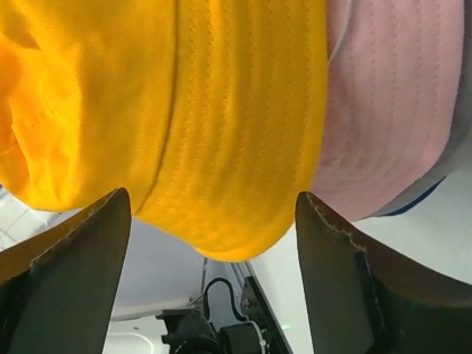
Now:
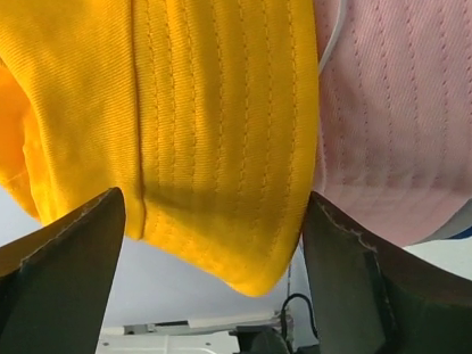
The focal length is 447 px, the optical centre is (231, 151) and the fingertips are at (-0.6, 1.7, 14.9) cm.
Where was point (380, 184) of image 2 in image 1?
[351, 166]
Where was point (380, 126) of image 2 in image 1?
[362, 118]
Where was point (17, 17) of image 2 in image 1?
[65, 2]
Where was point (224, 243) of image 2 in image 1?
[230, 213]
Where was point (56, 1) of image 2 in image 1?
out of view
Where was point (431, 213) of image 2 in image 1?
[382, 191]
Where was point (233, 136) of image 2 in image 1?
[257, 120]
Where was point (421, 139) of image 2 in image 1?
[392, 129]
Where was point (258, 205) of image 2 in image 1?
[271, 178]
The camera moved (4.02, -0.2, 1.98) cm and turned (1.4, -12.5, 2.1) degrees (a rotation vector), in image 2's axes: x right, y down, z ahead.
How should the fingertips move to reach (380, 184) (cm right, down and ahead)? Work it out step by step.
Same point in image 1: (351, 166)
Lens distortion: small
Without the rotation = (351, 166) rotated by (-1.4, 12.5, -2.1) degrees = (465, 172)
Shift in x = 465 − 380 = 85 px
Pixels from centre = 465 − 231 = 234 px
Depth = (focal length × move right − pixels from centre × move ahead) ÷ shift = (447 × 4.02 − 234 × 1.98) ÷ 85 = (1796.94 − 463.32) ÷ 85 = 1333.62 ÷ 85 = 15.7 cm
Right of the camera = (x − centre x) × depth ÷ focal length = (380 − 231) × 15.7 ÷ 447 = 5.2 cm
Down from the camera = (y − centre y) × depth ÷ focal length = (184 − 151) × 15.7 ÷ 447 = 1.2 cm
From the fingertips = (right, down, depth) − fingertips = (5.2, 1.2, 15.7) − (-0.6, 1.7, 14.9) = (5.8, -0.5, 0.8) cm
Would the fingertips close on that exact spot? no
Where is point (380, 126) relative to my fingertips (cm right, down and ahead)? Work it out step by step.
Same point in image 1: (362, 118)
Lens distortion: small
Without the rotation = (362, 118) rotated by (-1.4, 12.5, -2.1) degrees = (475, 119)
Shift in x = 475 − 380 = 95 px
Pixels from centre = 475 − 231 = 244 px
Depth = (focal length × move right − pixels from centre × move ahead) ÷ shift = (447 × 4.02 − 244 × 1.98) ÷ 95 = (1796.94 − 483.12) ÷ 95 = 1313.82 ÷ 95 = 13.8 cm
Right of the camera = (x − centre x) × depth ÷ focal length = (380 − 231) × 13.8 ÷ 447 = 4.6 cm
Down from the camera = (y − centre y) × depth ÷ focal length = (126 − 151) × 13.8 ÷ 447 = -0.8 cm
From the fingertips = (right, down, depth) − fingertips = (4.6, -0.8, 13.8) − (-0.6, 1.7, 14.9) = (5.2, -2.5, -1.1) cm
Would the fingertips close on that exact spot? no
